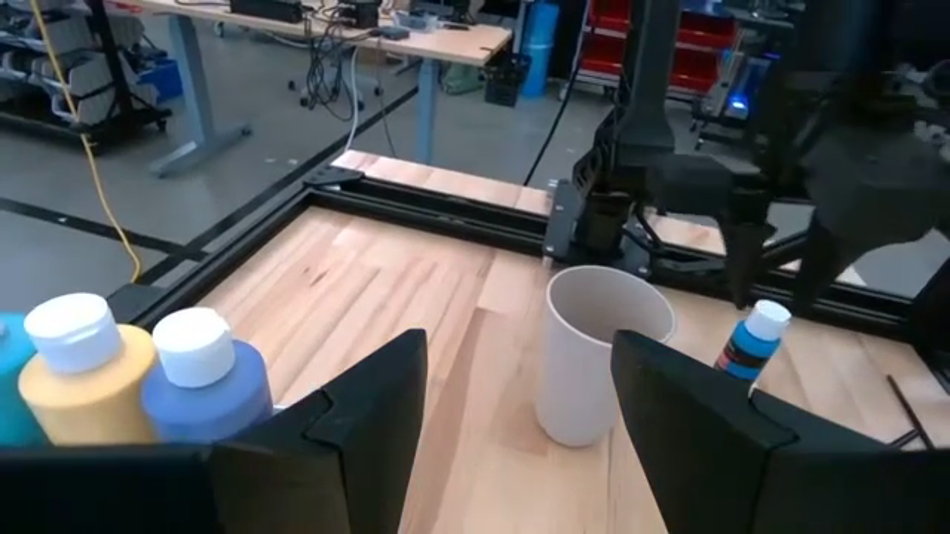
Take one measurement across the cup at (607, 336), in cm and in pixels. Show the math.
Actual size: about 13.0 cm
Opposite edges: (597, 442), (614, 269)
Apparent size = sqrt((614 - 597)^2 + (442 - 269)^2) = 174 px
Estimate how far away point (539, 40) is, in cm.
369.0
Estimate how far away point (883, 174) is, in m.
0.224
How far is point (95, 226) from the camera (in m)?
1.884
